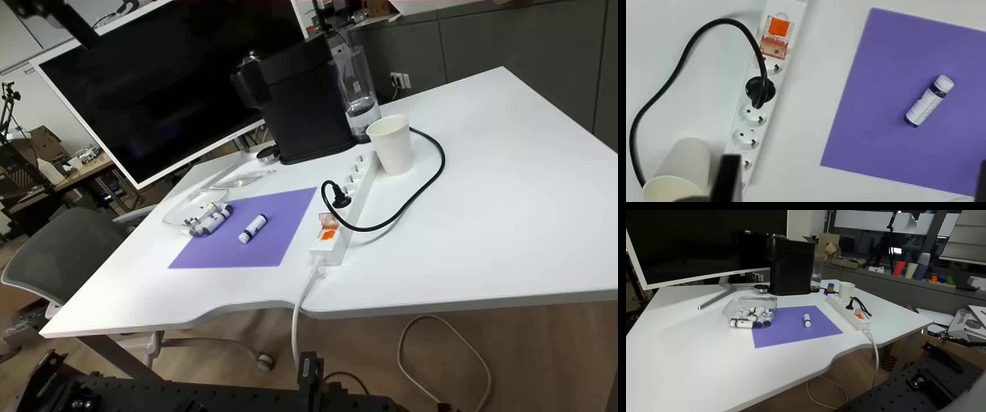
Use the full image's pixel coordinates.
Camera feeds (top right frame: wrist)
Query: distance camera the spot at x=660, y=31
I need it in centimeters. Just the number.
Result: 57.3
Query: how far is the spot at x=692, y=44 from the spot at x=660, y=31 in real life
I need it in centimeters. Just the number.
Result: 4.6
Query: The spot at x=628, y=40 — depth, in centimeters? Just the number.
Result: 58.0
